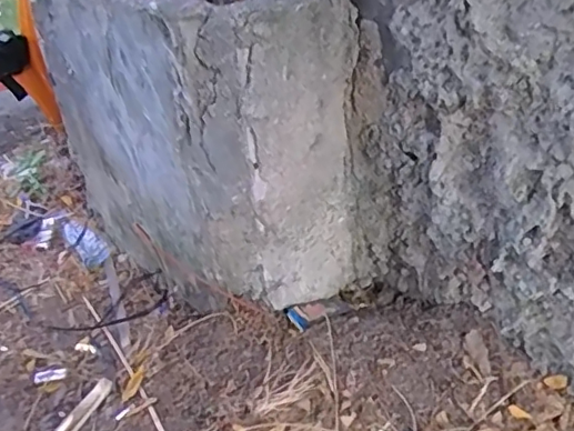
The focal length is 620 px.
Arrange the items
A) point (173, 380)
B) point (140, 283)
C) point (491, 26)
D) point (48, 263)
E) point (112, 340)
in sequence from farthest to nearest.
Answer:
point (48, 263) > point (140, 283) > point (112, 340) > point (173, 380) > point (491, 26)

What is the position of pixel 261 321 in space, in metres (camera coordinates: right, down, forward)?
(-0.044, 0.181, 1.070)

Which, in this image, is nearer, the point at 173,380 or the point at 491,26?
the point at 491,26

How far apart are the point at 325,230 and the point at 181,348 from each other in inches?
13.20

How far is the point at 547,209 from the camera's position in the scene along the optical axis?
84.9 centimetres

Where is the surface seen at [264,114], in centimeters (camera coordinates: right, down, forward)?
(-3.3, -14.9, 92.3)

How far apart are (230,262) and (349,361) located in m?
0.25

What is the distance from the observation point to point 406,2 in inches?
34.95

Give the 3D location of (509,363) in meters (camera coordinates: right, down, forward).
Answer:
(0.335, 0.224, 0.963)

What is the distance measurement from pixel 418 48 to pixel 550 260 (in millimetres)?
349

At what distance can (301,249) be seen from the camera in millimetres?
1083

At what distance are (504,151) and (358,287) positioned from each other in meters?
0.42

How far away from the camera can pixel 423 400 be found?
0.95 m

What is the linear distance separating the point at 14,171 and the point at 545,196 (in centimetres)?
142.6

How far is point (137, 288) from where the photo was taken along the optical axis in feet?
4.30

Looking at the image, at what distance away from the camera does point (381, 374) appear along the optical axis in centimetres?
98.3

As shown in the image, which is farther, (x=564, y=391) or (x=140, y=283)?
(x=140, y=283)

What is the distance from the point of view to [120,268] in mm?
1398

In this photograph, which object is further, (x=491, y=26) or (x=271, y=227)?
(x=271, y=227)

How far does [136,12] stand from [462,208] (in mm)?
584

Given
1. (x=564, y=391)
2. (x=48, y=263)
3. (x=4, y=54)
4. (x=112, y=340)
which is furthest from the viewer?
(x=4, y=54)

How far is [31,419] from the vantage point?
1.07 meters

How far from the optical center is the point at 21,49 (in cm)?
169.9
